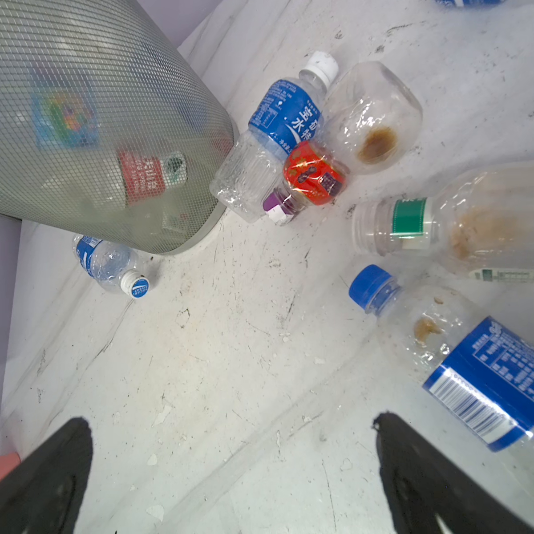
**Question:** What forward advance puts the fingertips level with the blue-capped bottle near column 108, row 260? Answer in metres. Answer in JSON.
**Answer:** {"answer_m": 0.301}

**Question:** how much to nudge the hand left or right for the blue-capped bottle near column 108, row 260
Answer in metres. Answer in JSON. Positive means left.
**Answer:** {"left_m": 0.160}

